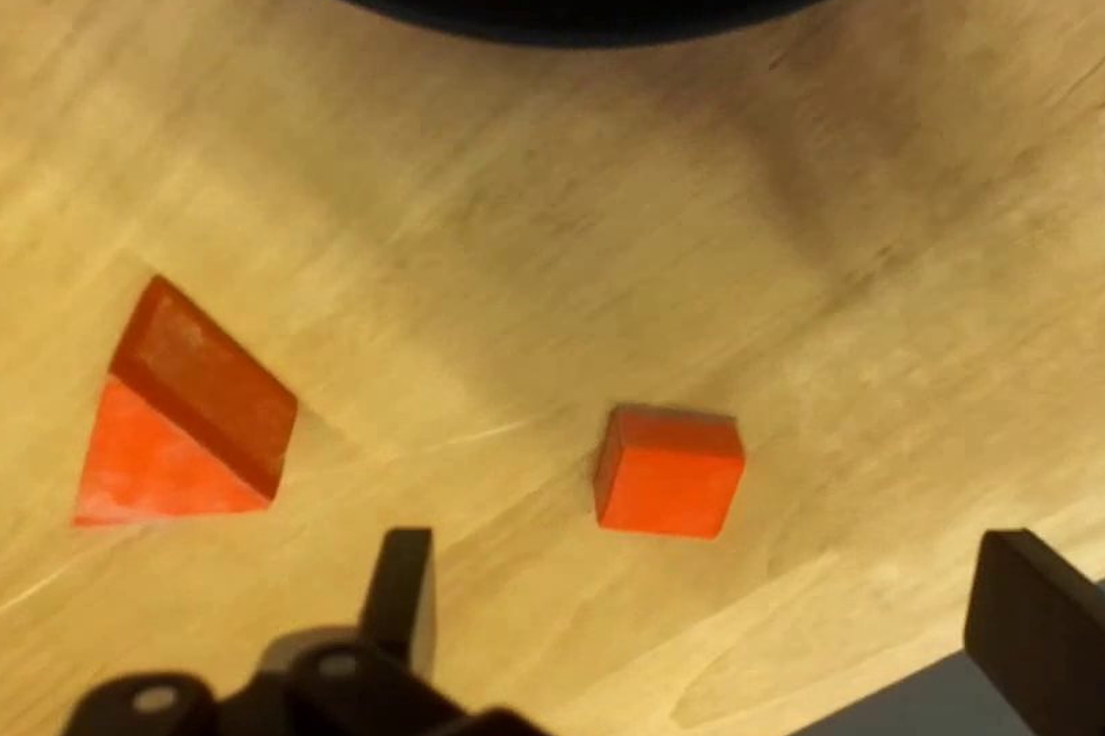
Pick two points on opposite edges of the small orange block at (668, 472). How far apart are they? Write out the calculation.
Actual size ≈ 3.3 cm
Edges: (662, 534), (675, 408)
Apparent size = √((675 - 662)² + (534 - 408)²) = 127 px
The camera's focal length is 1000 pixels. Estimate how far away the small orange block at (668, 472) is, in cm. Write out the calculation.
Distance = focal length · actual size / apparent size = 1000 · 3.3 / 127 = 26.0 cm
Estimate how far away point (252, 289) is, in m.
0.231
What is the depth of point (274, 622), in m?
0.304
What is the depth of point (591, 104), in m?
0.207
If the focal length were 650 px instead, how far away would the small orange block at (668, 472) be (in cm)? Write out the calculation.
Distance = focal length · actual size / apparent size = 650 · 3.3 / 127 = 16.9 cm
